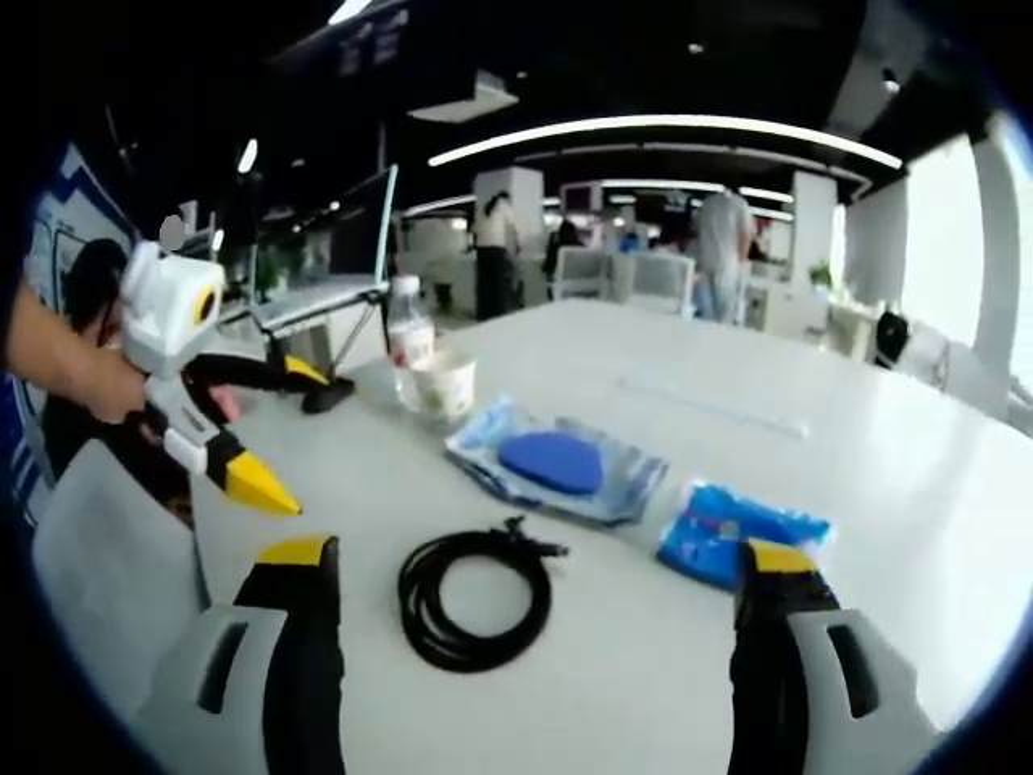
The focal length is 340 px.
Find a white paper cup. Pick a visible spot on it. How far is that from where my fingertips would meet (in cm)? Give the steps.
Where the fingertips would meet: at (560, 532), depth ≈ 12.8 cm
White paper cup: at (443, 378), depth ≈ 36.2 cm
Ahead = object depth − fingertip depth = 36.2 − 12.8 = 23.4 cm
Right of the fingertips ≈ -10.8 cm
Down from the fingertips ≈ -7.1 cm
Total distance = √(ahead² + right² + down²) = √(23.4² + (-10.8)² + (-7.1)²) = 26.7 cm
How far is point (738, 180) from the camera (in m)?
3.921
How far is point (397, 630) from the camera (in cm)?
17.4
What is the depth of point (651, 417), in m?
0.423
